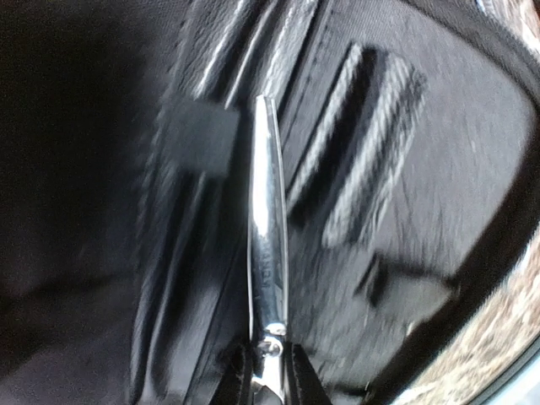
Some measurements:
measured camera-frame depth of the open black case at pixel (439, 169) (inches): 3.0
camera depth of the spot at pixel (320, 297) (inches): 3.6
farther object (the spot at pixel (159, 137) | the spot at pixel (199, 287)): spot at pixel (199, 287)
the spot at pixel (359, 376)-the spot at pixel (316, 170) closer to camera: spot at pixel (316, 170)
